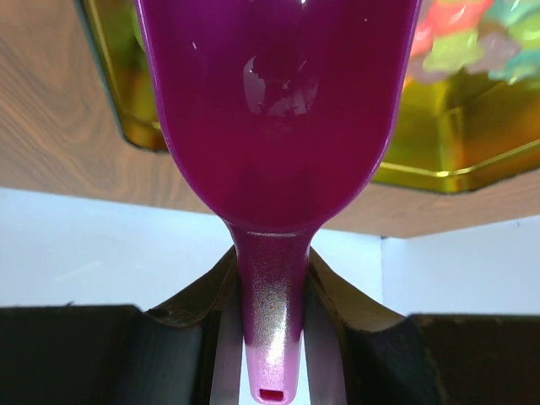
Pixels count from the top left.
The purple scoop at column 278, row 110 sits 83mm from the camera.
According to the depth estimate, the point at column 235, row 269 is 107mm from the camera.
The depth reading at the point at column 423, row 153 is 182mm.
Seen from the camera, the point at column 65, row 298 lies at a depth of 448mm.
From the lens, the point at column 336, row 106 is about 82mm away.
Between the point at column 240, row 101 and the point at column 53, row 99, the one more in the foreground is the point at column 240, row 101.
